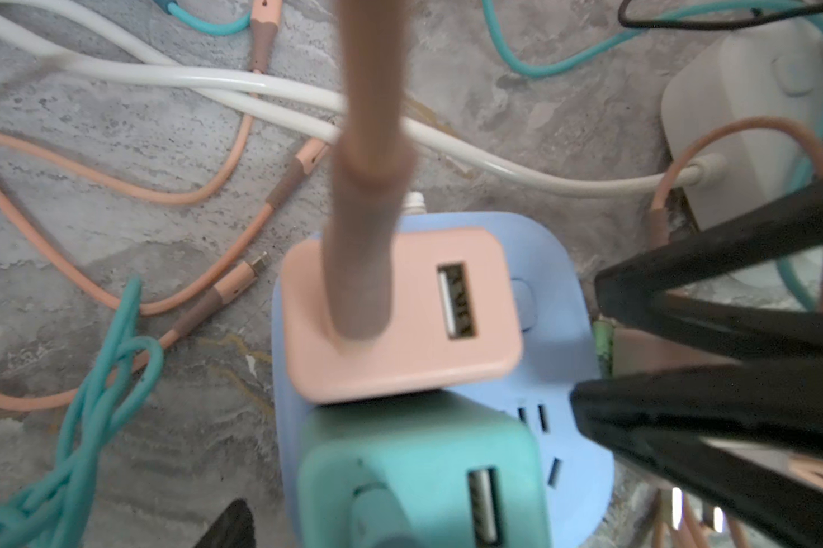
Question: To line the teal adapter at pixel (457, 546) up horizontally with the white power strip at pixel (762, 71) in the image, which way should it not slide, left or right?
Answer: left

Question: Pulling a string tight with the teal adapter as the anchor and the white power strip as the far end, which way does it stretch in the image, right or left?
Answer: right

Question: If the two were slid sideways, each keeping its distance from the camera, until they overlapped in the picture, which of the teal adapter or the white power strip would be on top?
Answer: the teal adapter

Question: Suppose the teal adapter and the white power strip were shifted, keeping their distances from the camera, so it looked straight through both. Which would be at the back, the white power strip or the teal adapter?
Answer: the white power strip

Question: If a horizontal line swept down the image from its top edge, which would it touch first, the teal adapter or the white power strip?
Answer: the white power strip

